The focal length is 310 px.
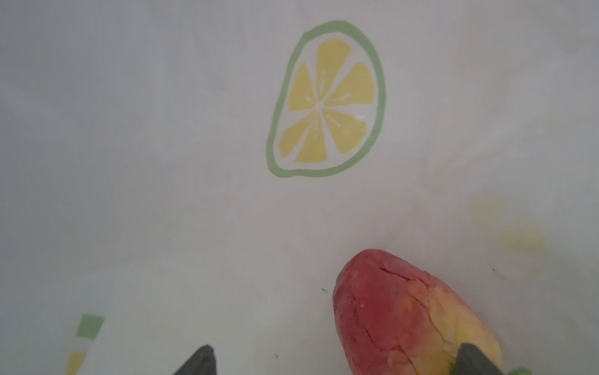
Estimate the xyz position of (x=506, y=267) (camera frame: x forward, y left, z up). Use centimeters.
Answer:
(12.7, -8.7, -3.1)

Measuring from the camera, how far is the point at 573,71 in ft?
0.426

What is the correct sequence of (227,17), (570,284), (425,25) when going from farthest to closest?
(227,17), (425,25), (570,284)

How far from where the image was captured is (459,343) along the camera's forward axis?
100 mm

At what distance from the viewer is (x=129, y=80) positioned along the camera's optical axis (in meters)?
0.278

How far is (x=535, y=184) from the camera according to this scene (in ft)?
0.429

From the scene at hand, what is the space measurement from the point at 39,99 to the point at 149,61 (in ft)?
0.383

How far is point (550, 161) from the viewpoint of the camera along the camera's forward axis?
12.9 cm

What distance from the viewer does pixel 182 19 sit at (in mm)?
260

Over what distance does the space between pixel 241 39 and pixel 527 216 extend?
0.226 metres

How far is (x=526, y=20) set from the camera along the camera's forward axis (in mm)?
149

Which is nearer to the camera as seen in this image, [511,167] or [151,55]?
[511,167]

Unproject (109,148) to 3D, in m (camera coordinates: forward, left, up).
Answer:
(0.290, 0.175, 0.034)

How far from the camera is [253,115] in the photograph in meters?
0.256

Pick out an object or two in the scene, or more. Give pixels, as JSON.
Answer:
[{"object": "red-and-yellow strawberry", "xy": [394, 330]}]

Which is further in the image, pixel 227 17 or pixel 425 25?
pixel 227 17
